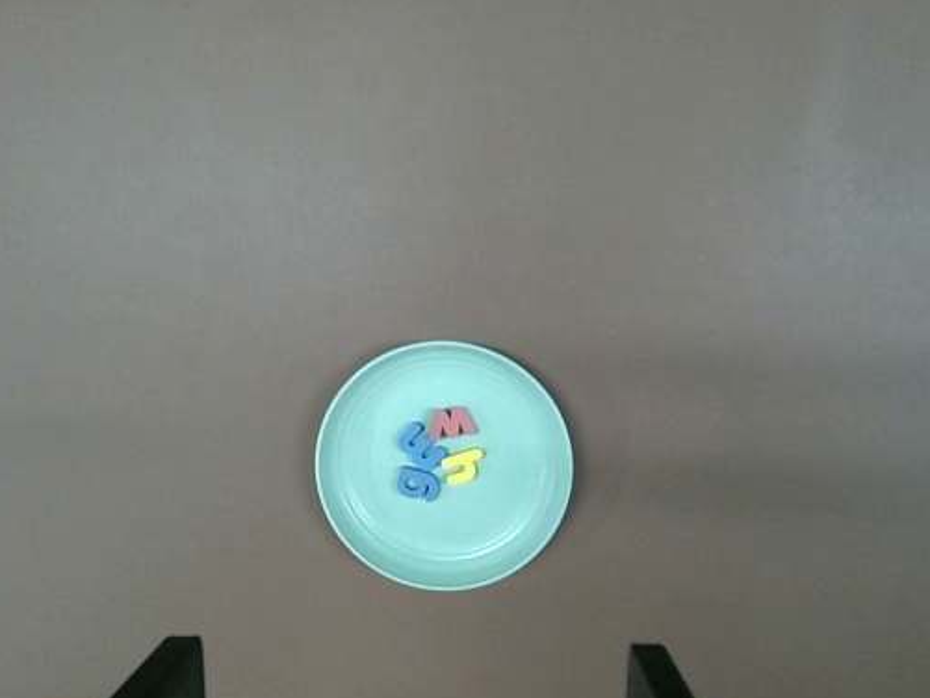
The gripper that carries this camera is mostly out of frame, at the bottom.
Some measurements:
### How far to the side of the end effector does the blue plate located at <459, 520> lie? No need to be exact.
right 7 mm

### How far past the fingertips, in the pointing direction, is the blue plate located at <459, 520>? No need to be exact.
approx. 415 mm

